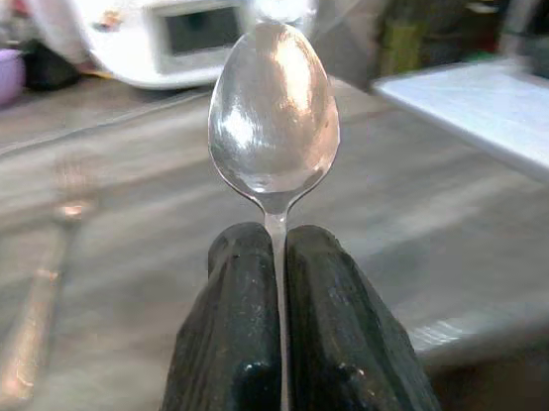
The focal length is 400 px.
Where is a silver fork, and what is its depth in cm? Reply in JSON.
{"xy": [37, 303], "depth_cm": 20.9}
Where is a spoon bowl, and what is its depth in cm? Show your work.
Location: (273, 108)
Opposite edges: (209, 116), (337, 116)
Span in pixels = 337 − 209 = 128 px
Physical span ≈ 4.1 cm
Distance = focal length × physical span / span in pixels = 400 × 4.1 / 128 = 12.8 cm
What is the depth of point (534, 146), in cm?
29.1
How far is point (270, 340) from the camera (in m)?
0.06
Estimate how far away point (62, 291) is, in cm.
21.5
